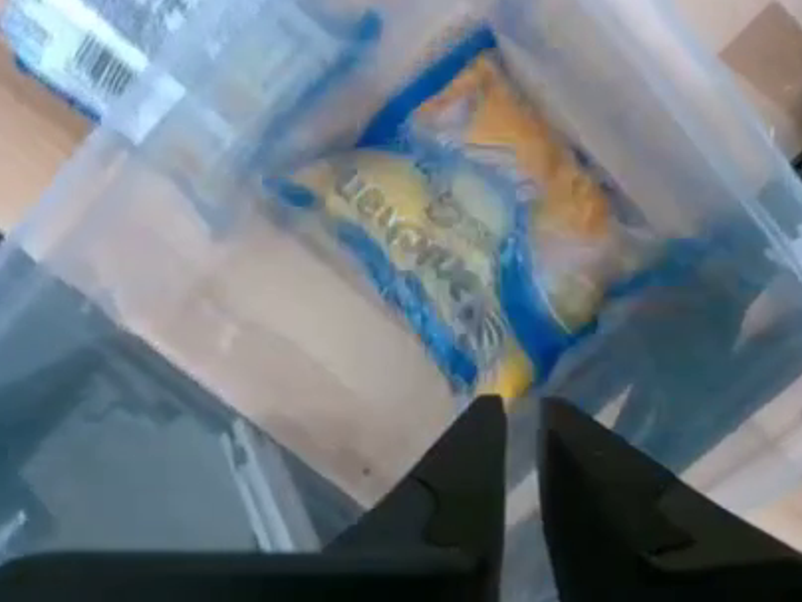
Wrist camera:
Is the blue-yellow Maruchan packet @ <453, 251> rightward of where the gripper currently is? no
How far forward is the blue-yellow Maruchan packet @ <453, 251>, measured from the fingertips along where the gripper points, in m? approx. 0.195 metres
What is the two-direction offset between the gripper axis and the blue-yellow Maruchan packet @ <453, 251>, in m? left 0.016 metres, down 0.023 metres
